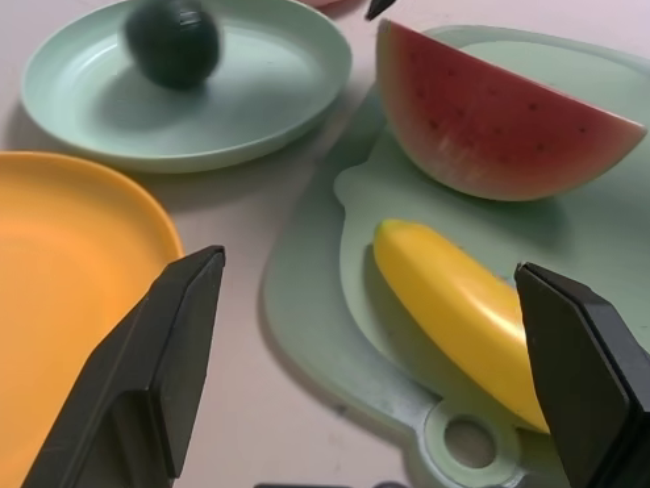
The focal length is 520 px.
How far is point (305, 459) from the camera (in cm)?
18.6
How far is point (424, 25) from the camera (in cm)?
40.4
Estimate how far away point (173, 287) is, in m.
0.100
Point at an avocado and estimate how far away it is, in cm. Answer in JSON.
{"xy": [174, 41], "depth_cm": 29.2}
